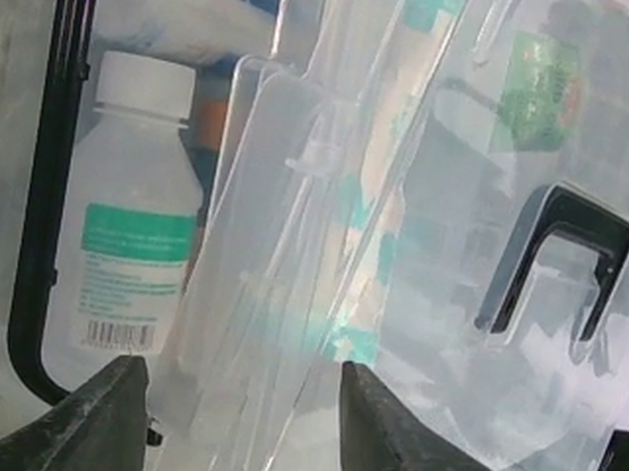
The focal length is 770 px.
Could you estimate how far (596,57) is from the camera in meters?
0.22

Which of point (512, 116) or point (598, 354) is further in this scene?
point (598, 354)

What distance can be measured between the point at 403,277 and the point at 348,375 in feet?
0.17

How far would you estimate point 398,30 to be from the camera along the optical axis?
0.511 ft

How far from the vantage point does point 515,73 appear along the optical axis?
0.634ft

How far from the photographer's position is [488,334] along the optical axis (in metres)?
0.21

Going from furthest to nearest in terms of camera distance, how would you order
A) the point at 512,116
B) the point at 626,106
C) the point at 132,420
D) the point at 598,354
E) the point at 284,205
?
the point at 598,354
the point at 626,106
the point at 512,116
the point at 284,205
the point at 132,420

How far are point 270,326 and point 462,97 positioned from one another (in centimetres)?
7.1

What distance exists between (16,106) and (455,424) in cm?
16.0

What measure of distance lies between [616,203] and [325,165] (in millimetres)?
137

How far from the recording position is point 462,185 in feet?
0.62

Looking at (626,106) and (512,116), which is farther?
(626,106)

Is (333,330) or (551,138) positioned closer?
(333,330)

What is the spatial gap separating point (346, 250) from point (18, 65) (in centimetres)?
13.0

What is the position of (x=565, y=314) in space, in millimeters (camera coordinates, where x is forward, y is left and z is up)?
(241, -77, -25)

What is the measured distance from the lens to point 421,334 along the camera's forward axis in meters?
0.19

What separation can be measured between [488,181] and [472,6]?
4.6 centimetres

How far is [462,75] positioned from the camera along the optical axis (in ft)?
0.58

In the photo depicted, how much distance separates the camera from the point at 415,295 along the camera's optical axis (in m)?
0.18

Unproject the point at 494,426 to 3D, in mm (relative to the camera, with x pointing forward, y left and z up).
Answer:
(229, -53, -57)

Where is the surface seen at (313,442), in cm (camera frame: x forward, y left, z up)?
(16.7, 0.0, -4.6)

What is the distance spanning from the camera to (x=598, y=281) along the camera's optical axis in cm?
24.9

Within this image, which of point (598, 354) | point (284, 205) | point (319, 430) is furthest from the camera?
point (598, 354)
